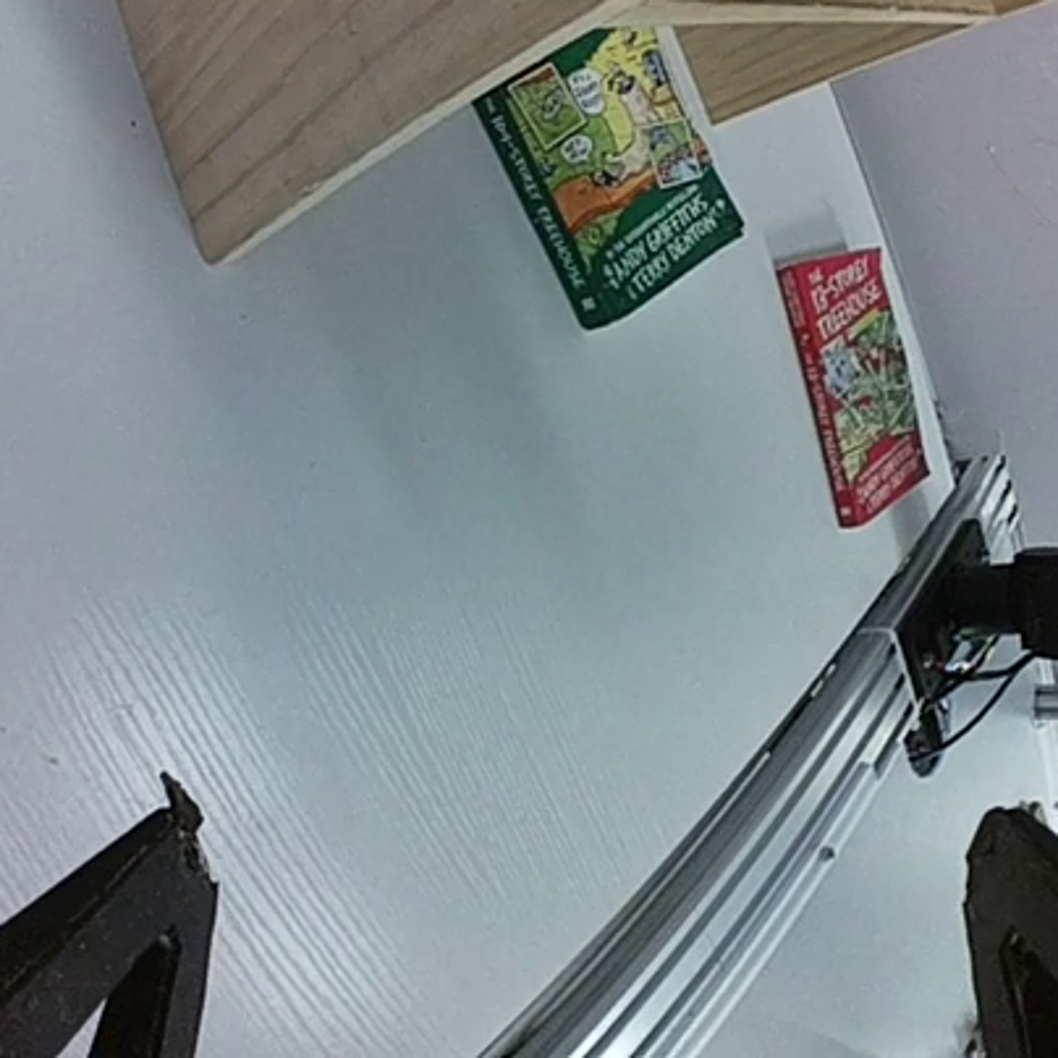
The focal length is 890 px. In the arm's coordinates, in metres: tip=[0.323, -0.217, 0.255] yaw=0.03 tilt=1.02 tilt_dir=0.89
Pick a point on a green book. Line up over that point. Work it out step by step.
Green book: pixel (606, 161)
Where the gripper would land: (66, 700)
Gap right in the image ≈ 0.232 m
Gap up in the image ≈ 0.282 m
Image right, in the arm's axes = (cos(yaw), sin(yaw)) = (cos(0.03), sin(0.03)) = (1.000, 0.030)
Image up, in the arm's axes = (-sin(yaw), cos(yaw)) = (-0.030, 1.000)
Move = gap right × image right + gap up × image up = 0.232 × (1.000, 0.030) + 0.282 × (-0.030, 1.000) = (0.224, 0.289) m
Goal = tip + move = (0.323, -0.217) + (0.224, 0.289) = (0.547, 0.072) m
Distance to move = √(0.224² + 0.289²) = 0.366 m
Lined up to begin with (within 0.02 m)? 0.366 ≥ 0.02, so no
